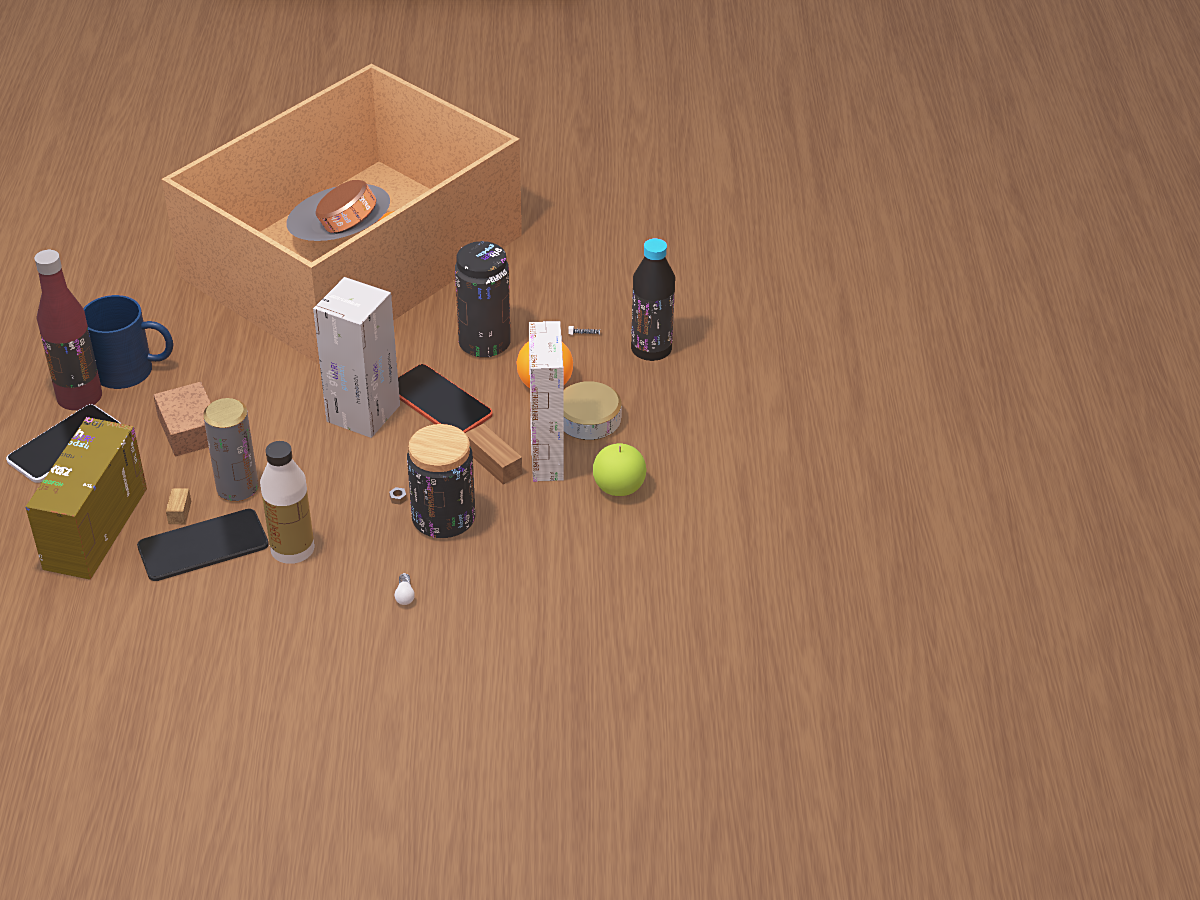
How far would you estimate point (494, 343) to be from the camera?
2.570m

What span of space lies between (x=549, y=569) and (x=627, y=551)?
10.0cm

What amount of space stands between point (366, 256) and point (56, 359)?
1.392 feet

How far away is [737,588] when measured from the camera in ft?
7.483

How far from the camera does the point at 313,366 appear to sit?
2.573m

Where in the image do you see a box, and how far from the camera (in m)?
(183, 417), 2.435 m

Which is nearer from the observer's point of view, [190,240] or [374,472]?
[374,472]

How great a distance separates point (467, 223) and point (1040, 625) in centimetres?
98.6

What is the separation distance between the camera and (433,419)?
248.6 centimetres

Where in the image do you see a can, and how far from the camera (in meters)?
[231,449], 2.314 meters

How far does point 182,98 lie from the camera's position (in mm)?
3056

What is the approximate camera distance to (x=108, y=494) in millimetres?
2284

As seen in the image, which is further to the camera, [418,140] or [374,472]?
[418,140]

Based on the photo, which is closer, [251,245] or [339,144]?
[251,245]

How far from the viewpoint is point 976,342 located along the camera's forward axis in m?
2.626

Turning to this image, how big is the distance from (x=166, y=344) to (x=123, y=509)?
287mm

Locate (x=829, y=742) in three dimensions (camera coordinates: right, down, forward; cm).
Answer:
(25.6, 32.7, 211.1)

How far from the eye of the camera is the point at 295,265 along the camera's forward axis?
2.479 meters

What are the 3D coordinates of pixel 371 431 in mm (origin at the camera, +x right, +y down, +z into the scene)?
(-298, -24, 2462)
